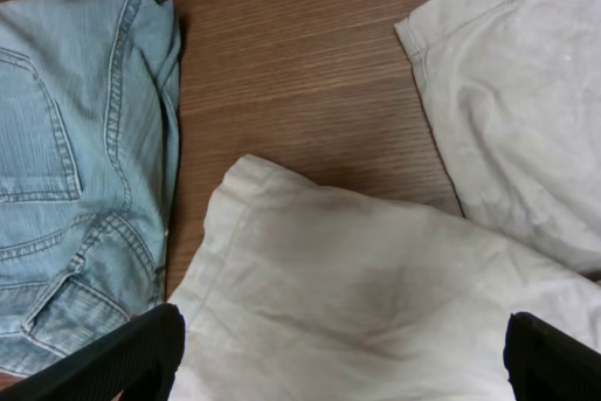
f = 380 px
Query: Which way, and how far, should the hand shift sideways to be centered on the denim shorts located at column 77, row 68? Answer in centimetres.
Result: 19.2 centimetres to the left
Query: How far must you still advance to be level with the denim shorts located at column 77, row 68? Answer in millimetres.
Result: 208 millimetres
